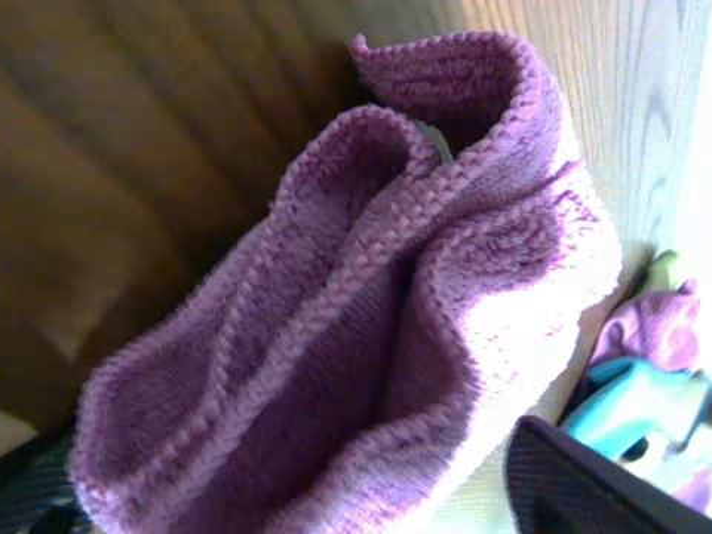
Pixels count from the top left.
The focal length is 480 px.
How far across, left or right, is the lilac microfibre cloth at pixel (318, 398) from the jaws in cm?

right 0.4

